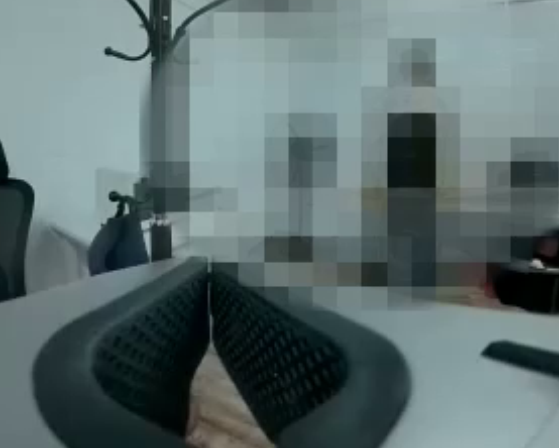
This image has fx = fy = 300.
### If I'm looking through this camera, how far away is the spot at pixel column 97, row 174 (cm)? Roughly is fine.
about 123 centimeters

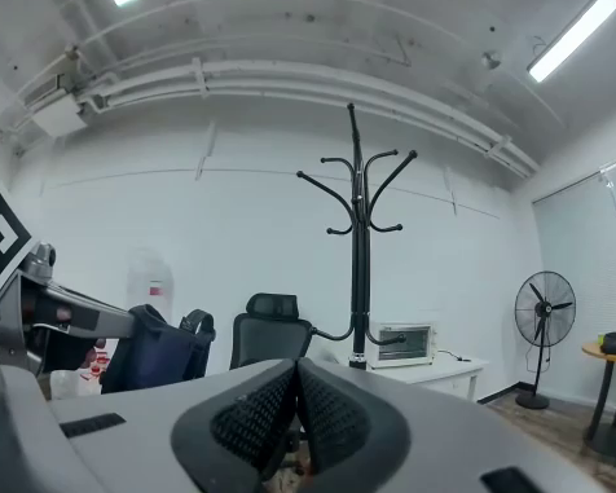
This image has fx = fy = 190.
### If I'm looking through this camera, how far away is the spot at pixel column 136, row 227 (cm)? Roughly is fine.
about 139 centimeters

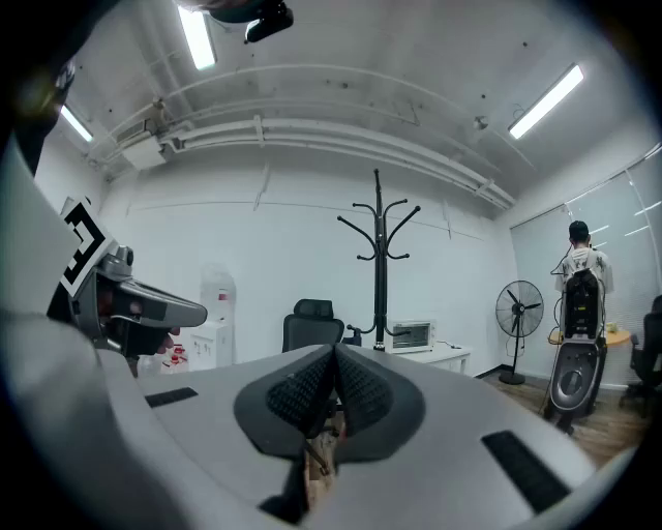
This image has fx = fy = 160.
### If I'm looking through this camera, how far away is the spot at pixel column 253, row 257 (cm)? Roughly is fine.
about 155 centimeters

